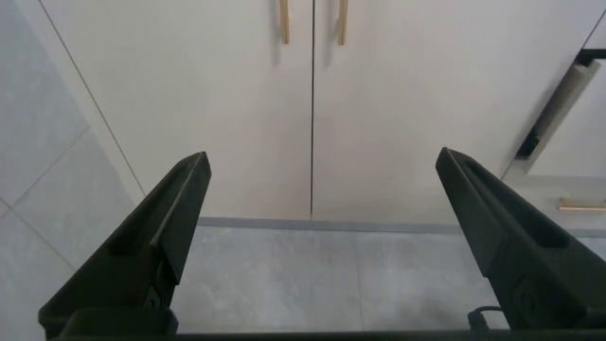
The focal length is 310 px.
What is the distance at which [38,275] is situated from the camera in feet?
1.685

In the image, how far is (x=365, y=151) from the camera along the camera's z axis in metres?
0.623

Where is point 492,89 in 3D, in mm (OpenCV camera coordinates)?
(330, -147, 513)

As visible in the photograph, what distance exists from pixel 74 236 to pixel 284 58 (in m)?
0.523

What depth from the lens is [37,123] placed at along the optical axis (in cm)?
50.2

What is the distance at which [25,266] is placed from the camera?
0.492 m

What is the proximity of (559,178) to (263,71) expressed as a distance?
0.665m

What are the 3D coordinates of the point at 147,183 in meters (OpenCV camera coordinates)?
(-0.363, 0.019, 0.725)

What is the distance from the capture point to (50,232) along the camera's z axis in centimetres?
53.5

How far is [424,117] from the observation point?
1.839 feet

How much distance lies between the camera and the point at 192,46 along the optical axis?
0.491 meters

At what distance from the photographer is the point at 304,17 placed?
45.0cm

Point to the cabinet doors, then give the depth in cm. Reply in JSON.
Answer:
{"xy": [312, 104], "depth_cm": 55.6}

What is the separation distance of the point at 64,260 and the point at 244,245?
1.357 ft

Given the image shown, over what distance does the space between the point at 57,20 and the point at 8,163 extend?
235 millimetres

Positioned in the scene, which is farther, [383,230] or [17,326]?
[383,230]

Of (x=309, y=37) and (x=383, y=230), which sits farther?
(x=383, y=230)

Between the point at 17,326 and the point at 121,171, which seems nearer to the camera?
the point at 17,326
